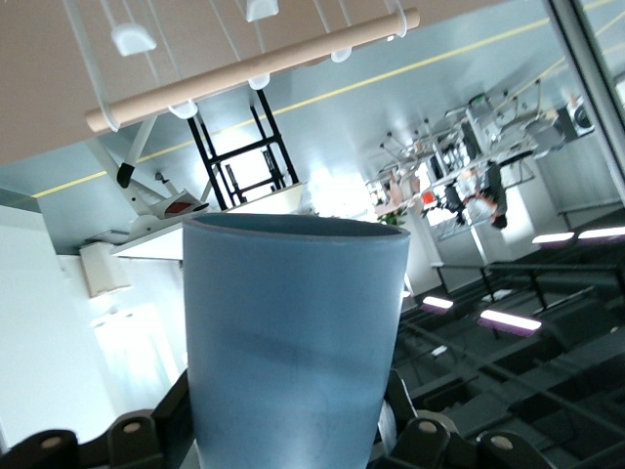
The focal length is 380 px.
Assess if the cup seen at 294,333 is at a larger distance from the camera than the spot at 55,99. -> No
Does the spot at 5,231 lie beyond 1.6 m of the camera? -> Yes
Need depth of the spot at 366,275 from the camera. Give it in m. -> About 0.105 m
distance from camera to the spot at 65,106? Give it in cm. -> About 50.4 cm
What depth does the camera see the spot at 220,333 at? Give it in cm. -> About 10.9 cm
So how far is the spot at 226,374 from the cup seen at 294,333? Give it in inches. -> About 1.0 in
